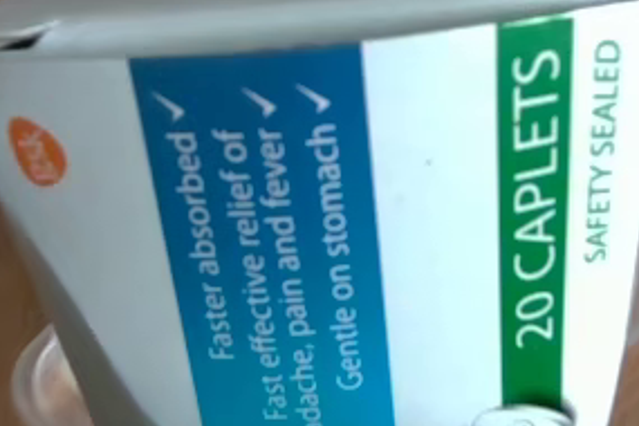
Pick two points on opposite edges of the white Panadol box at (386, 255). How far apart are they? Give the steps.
Physical span ≈ 4.8 cm
Edge pixels: (30, 260), (637, 253)
Span in the image = √((637 − 30)² + (260 − 253)²) = 607 px
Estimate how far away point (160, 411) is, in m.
0.06
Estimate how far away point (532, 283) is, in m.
0.06
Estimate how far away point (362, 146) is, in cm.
5.2
